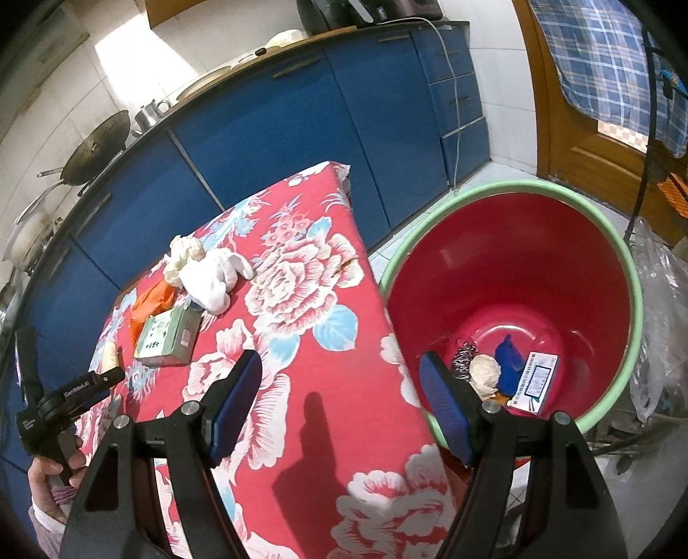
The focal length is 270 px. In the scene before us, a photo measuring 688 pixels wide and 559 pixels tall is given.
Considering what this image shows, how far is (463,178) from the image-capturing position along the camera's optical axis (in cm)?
109.4

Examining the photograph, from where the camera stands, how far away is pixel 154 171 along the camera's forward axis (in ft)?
1.580

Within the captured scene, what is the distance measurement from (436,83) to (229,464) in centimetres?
118.1

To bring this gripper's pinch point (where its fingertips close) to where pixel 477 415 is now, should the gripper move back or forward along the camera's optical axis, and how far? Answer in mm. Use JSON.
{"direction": "back", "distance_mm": 61}

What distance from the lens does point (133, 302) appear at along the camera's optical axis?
382mm

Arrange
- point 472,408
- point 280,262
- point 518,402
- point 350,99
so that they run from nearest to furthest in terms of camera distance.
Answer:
point 472,408 < point 280,262 < point 518,402 < point 350,99

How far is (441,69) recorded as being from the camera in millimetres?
726

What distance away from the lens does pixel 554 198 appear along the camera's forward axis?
18.2 cm

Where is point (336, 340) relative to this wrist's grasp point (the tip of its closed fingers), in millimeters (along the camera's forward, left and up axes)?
(44, 5, 0)

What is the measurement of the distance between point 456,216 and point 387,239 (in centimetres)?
78.2

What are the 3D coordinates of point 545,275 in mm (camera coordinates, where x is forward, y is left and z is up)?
(264, -258, 13)

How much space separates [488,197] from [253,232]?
283mm

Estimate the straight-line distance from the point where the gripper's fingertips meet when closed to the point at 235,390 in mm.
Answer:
59

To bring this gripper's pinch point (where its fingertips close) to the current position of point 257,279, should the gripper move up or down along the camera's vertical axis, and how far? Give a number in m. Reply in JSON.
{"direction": "up", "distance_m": 0.042}

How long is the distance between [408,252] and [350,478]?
209 mm

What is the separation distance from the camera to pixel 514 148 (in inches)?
38.47

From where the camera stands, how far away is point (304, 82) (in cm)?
56.0

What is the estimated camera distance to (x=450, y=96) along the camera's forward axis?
819mm

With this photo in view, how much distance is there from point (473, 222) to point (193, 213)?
64.0 cm

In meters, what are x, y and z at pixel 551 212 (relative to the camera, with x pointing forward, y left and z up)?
(0.196, -0.209, 0.073)

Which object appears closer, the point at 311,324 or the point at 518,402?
the point at 311,324

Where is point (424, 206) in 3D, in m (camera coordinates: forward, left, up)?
(1.054, -0.349, 0.335)

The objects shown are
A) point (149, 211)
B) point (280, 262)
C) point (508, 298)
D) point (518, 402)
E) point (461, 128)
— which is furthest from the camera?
point (461, 128)

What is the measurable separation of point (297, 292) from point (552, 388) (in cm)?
36.3

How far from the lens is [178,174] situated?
52.3 centimetres

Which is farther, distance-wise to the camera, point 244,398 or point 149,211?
point 149,211

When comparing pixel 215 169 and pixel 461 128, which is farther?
pixel 461 128
